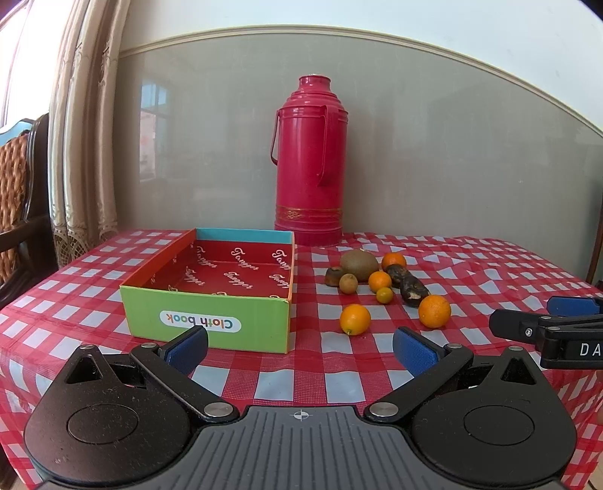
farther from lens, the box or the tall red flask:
the tall red flask
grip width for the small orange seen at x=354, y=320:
33 mm
